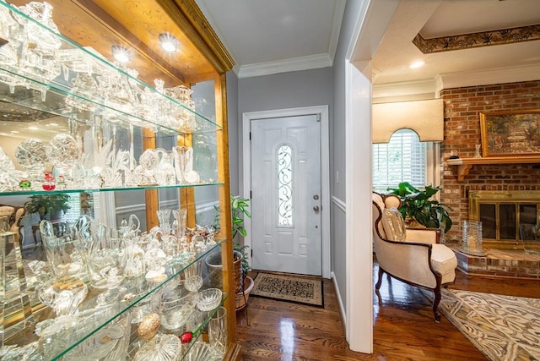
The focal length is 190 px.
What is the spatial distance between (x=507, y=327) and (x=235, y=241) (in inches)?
104

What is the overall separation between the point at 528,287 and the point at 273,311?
2947 mm

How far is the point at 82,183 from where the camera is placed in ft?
2.28

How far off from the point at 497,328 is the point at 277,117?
292 cm

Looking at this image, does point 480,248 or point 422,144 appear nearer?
point 480,248

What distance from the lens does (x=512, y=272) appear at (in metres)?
2.46

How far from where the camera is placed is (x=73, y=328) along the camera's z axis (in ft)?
2.06

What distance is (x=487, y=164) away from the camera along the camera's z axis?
283 centimetres

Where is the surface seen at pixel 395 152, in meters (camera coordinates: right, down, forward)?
(2.06, -0.46, 3.21)

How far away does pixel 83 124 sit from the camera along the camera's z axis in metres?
0.84

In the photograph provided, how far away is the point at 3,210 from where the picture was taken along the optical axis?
63 centimetres

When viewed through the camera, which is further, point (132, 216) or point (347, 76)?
point (347, 76)

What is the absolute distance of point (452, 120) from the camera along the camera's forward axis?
294 centimetres

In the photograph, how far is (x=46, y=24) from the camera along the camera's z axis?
0.66m

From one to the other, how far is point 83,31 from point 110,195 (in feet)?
2.47

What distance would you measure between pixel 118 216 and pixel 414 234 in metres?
2.86

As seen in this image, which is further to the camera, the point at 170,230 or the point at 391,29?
the point at 391,29

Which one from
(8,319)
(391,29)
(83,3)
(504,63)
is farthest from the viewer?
(504,63)

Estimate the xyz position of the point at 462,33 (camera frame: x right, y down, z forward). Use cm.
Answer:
(222, -169, 224)

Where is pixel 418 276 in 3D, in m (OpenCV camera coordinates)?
(1.41, 0.92, 1.86)

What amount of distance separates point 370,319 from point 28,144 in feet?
6.77

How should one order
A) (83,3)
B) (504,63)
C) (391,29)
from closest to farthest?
(83,3) < (391,29) < (504,63)

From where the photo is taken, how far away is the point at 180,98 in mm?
1145
